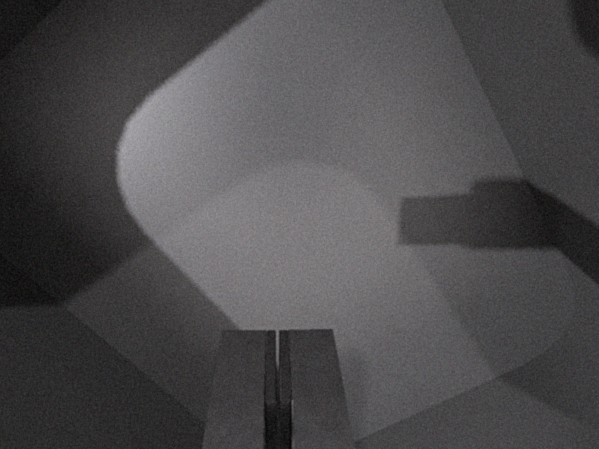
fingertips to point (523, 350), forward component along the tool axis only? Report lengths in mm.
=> Around 70 mm
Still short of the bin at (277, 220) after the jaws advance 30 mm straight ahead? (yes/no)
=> Yes
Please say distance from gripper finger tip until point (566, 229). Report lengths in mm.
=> Around 103 mm
